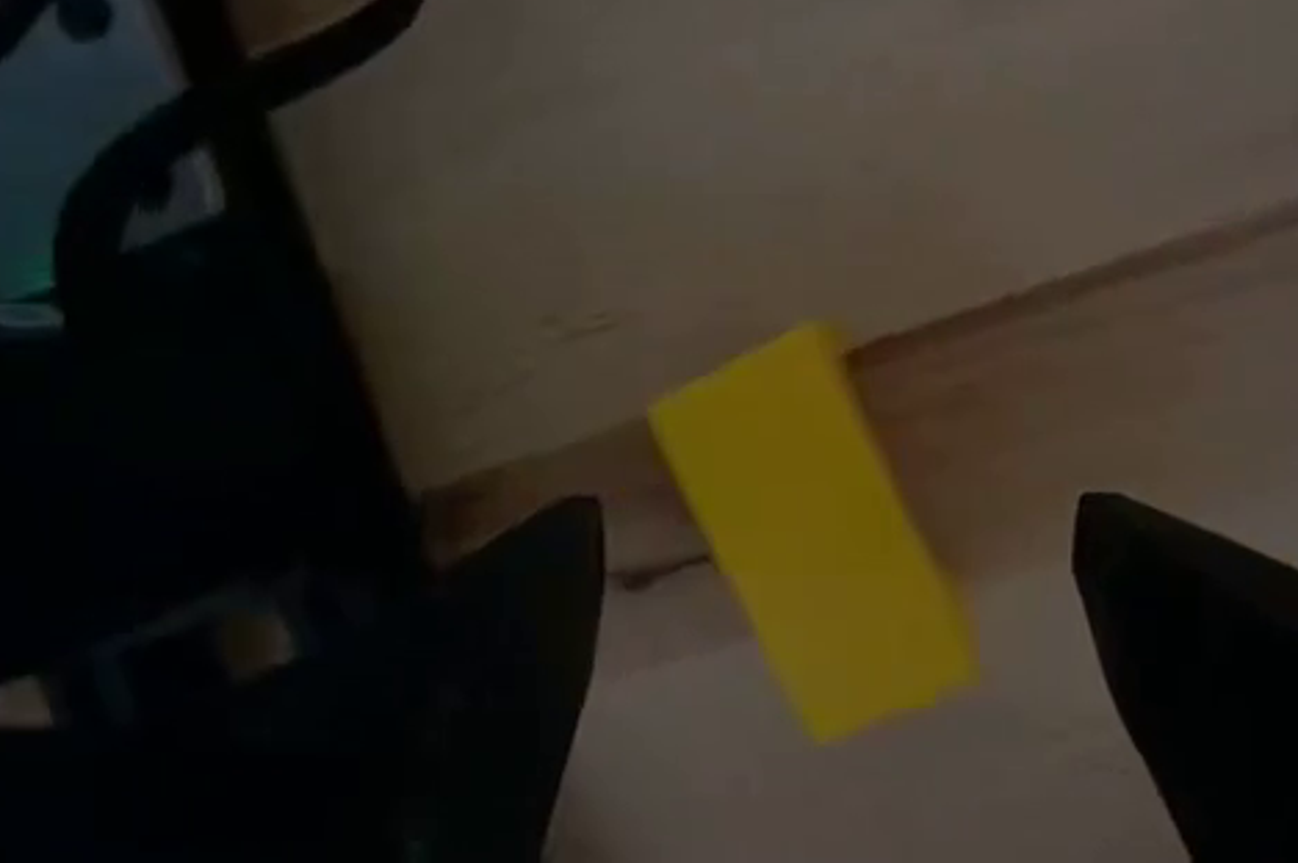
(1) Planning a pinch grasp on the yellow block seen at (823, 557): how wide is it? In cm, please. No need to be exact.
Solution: 3
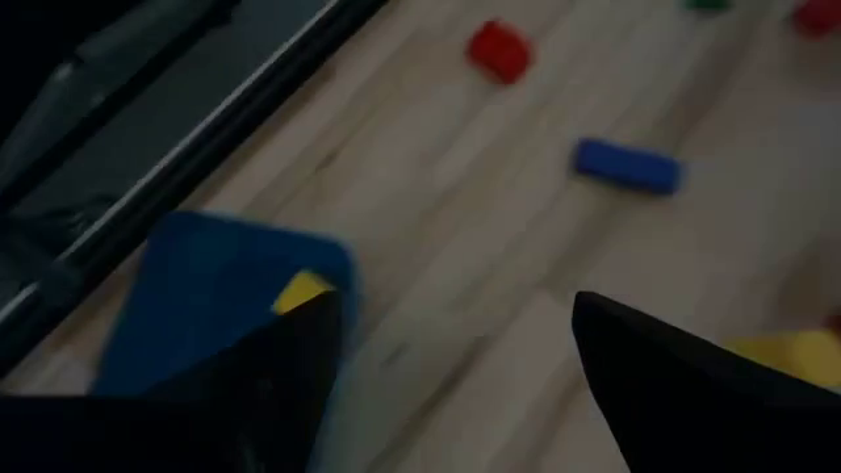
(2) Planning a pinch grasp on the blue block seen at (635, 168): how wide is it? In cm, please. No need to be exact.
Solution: 3
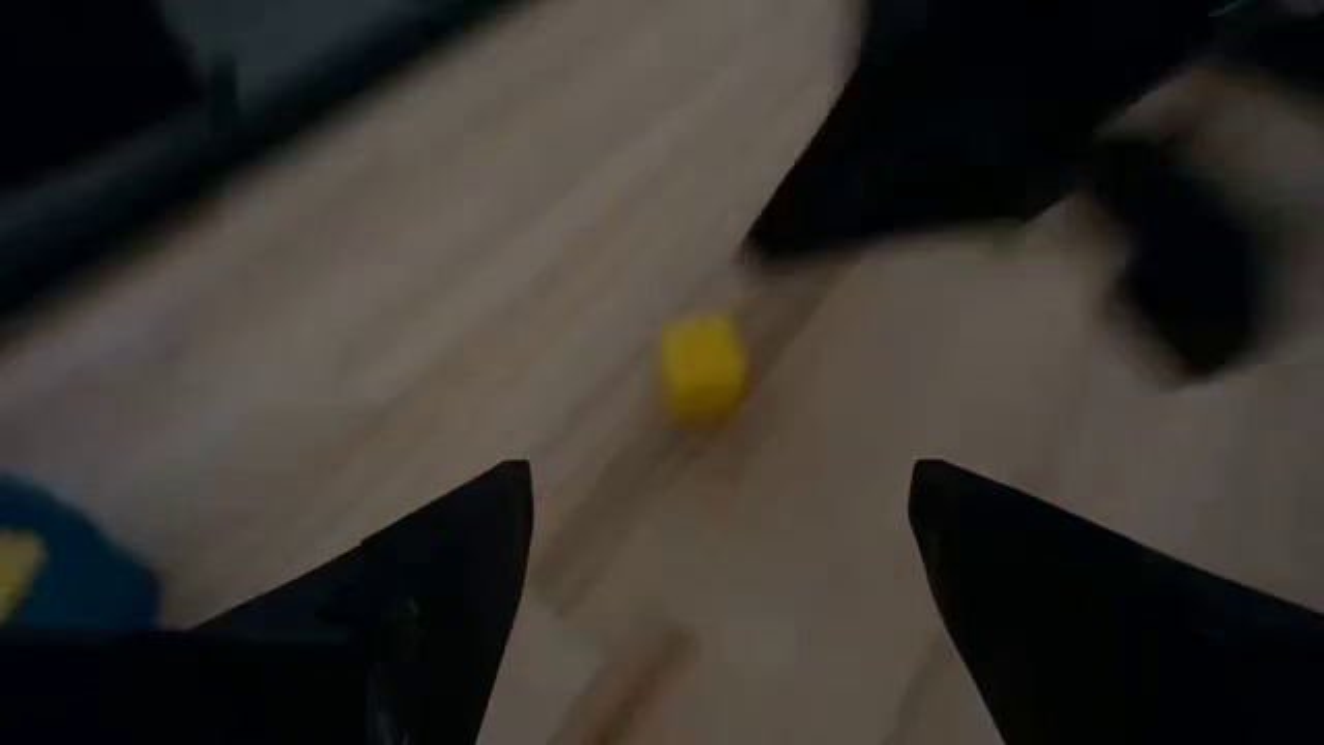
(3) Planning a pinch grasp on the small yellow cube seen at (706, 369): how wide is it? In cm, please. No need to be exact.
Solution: 3
